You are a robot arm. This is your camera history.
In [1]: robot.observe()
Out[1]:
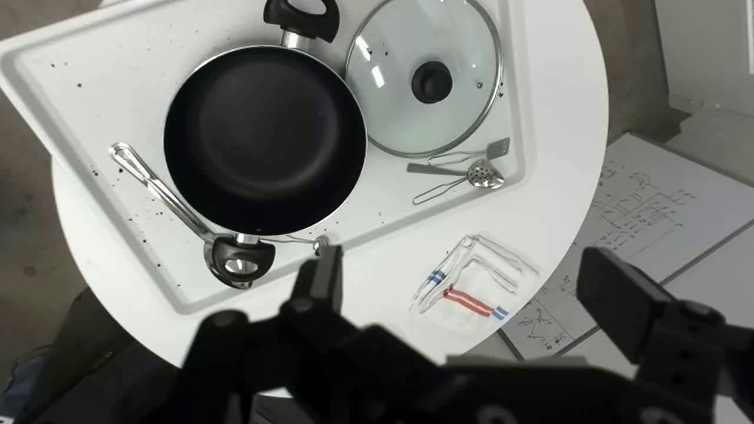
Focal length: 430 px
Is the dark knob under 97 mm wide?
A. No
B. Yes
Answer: B
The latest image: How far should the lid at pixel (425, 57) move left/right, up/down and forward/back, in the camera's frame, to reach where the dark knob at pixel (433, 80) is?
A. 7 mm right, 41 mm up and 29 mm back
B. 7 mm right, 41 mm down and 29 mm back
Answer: B
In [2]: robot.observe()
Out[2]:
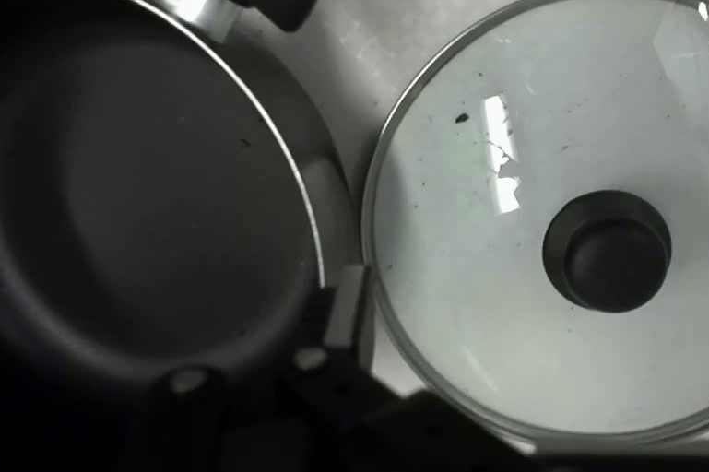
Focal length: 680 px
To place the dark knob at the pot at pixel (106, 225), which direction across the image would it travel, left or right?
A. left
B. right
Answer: A
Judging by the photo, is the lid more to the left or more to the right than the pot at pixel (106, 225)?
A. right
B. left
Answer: A
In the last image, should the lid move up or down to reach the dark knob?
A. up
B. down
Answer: B
